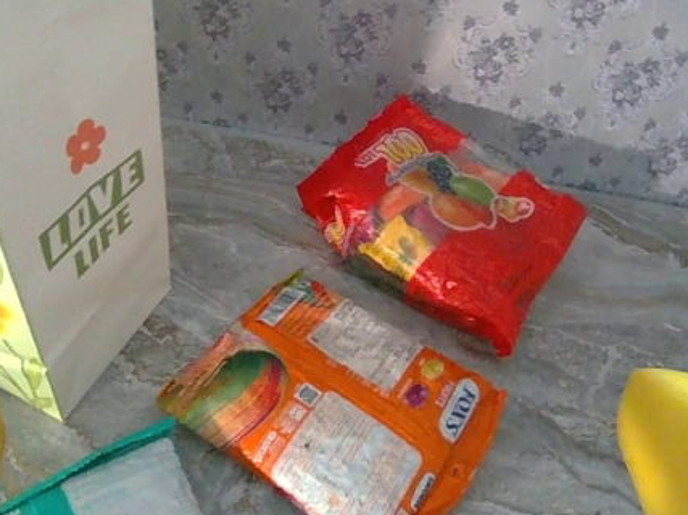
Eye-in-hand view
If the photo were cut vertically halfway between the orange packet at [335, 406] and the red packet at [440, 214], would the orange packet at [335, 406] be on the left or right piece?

left

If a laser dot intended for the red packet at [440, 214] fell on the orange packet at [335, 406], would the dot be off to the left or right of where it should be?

left

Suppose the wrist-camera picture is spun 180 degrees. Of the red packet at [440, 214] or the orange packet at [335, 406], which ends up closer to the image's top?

the orange packet

